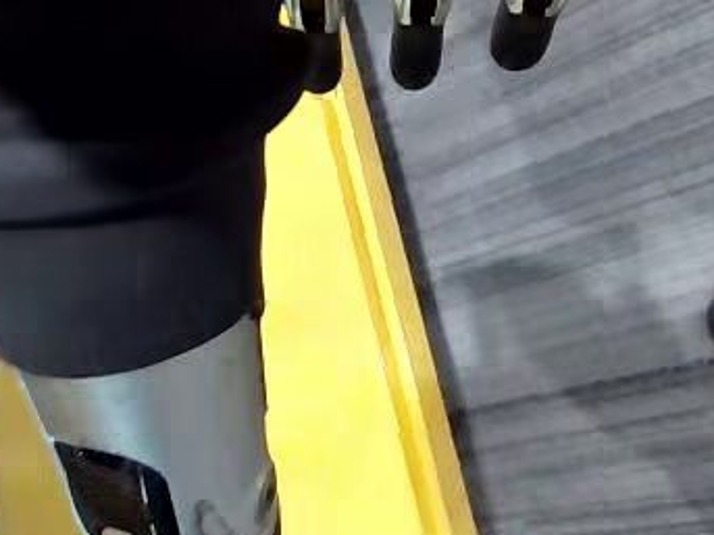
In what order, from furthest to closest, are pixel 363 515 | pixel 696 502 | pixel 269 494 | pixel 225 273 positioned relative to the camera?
pixel 696 502 → pixel 363 515 → pixel 269 494 → pixel 225 273

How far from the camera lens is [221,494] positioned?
0.241ft

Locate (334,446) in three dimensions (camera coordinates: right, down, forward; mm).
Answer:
(-17, 133, 483)

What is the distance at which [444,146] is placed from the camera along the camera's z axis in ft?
2.22

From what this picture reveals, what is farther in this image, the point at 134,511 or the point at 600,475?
the point at 600,475

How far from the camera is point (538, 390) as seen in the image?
61.6 cm

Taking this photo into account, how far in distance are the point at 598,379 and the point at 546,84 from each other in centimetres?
29.1

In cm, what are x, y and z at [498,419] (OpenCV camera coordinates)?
(13.7, 14.5, 62.9)

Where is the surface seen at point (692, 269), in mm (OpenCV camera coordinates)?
(292, 0, 568)

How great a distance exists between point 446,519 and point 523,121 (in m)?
0.39

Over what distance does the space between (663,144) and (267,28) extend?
1.996ft

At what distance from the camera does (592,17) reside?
0.62 meters

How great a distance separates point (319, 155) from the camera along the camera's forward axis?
508 millimetres

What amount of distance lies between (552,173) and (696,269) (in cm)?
15.1

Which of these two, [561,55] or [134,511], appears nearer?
[134,511]

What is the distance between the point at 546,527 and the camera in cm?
60.3

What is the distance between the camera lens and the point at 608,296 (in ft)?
1.96

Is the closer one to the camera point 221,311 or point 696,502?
point 221,311

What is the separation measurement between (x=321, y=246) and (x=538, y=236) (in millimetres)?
241

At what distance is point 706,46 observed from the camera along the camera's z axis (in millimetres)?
573

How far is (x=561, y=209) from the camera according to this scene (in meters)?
0.62

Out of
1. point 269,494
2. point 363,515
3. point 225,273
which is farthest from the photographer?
point 363,515
